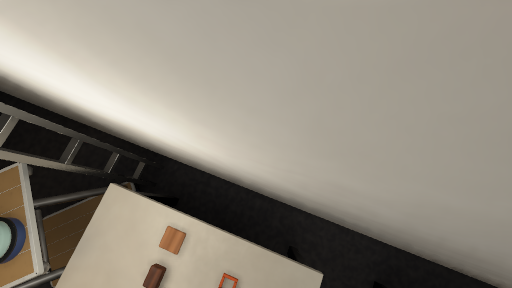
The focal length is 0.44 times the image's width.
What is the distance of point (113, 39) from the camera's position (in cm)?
17.7

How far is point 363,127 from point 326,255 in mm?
1809

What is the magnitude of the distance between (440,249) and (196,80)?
86.5 centimetres

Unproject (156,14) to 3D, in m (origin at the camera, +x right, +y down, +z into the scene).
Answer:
(-0.053, -0.069, 0.126)

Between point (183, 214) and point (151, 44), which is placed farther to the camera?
point (183, 214)

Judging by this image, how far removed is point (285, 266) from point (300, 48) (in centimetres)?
110.4

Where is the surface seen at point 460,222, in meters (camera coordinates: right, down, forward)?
(0.261, 0.100, 0.302)

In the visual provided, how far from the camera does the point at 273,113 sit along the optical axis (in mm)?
195

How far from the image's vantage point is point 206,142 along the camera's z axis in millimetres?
472

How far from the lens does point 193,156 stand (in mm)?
921

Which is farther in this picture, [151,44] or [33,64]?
[33,64]

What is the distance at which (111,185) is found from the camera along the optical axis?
3.889 feet

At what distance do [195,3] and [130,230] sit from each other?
1256mm

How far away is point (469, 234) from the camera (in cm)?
35.0

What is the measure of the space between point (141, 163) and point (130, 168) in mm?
373

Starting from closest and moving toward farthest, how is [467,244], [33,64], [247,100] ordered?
[247,100] < [33,64] < [467,244]

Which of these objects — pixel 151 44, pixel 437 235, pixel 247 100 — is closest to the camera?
pixel 151 44

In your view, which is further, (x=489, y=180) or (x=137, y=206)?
(x=137, y=206)

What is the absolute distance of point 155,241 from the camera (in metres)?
1.102

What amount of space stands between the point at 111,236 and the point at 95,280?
0.631ft

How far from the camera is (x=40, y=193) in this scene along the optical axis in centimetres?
196.8

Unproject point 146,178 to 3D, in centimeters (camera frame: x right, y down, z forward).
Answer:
(-89.8, 28.3, 194.5)

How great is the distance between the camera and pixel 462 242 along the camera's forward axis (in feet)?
1.442
